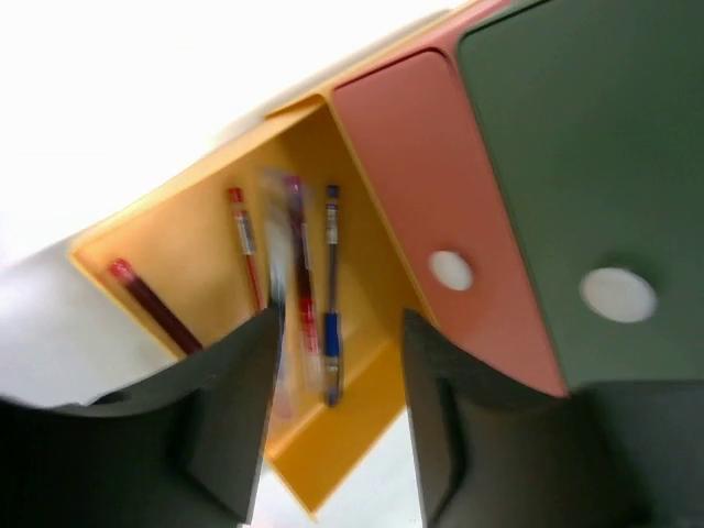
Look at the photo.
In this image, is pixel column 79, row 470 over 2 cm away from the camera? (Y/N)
Y.
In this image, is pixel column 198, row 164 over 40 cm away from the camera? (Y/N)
N.
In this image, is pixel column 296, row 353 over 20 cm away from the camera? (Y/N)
Y.
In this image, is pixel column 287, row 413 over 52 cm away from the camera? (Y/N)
N.
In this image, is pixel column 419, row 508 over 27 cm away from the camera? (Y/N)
Y.
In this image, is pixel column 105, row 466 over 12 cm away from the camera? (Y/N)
N.
